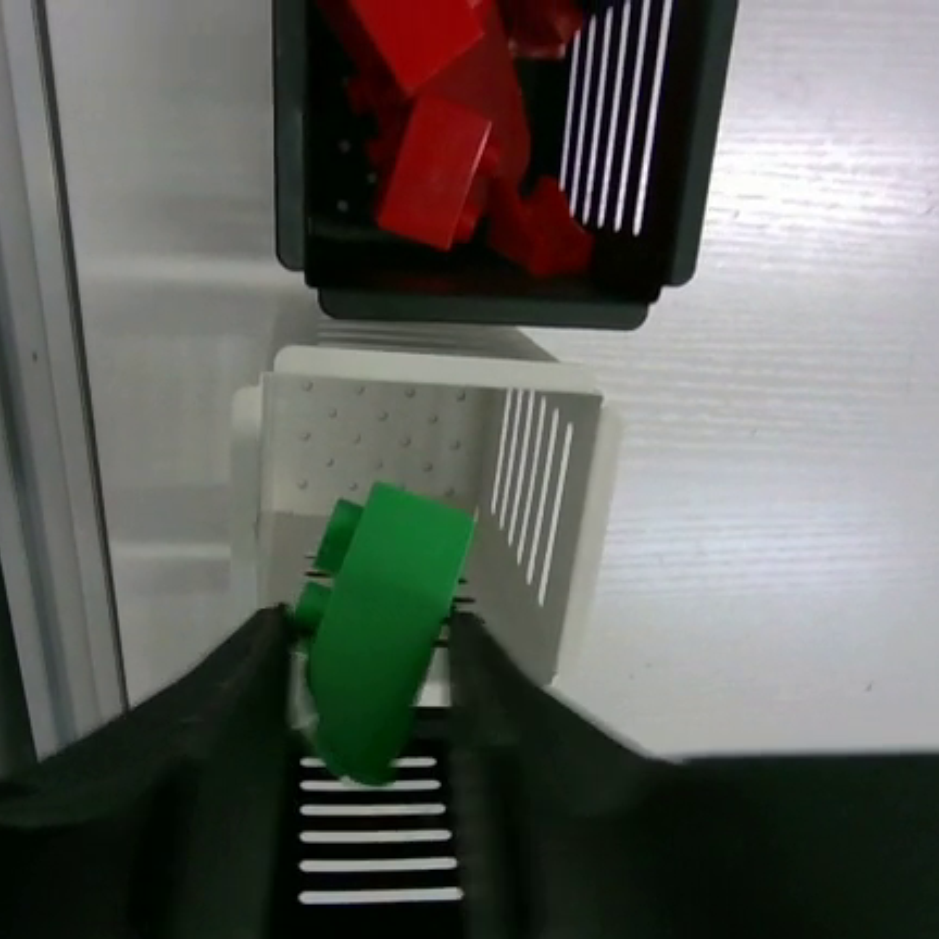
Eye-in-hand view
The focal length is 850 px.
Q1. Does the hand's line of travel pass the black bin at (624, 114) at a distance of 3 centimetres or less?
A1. no

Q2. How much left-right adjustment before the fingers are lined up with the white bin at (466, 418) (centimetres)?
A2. right by 2.9 centimetres

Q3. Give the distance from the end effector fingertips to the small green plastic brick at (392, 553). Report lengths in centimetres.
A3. 1.5 centimetres

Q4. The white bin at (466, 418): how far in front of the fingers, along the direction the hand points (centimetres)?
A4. 13.2 centimetres

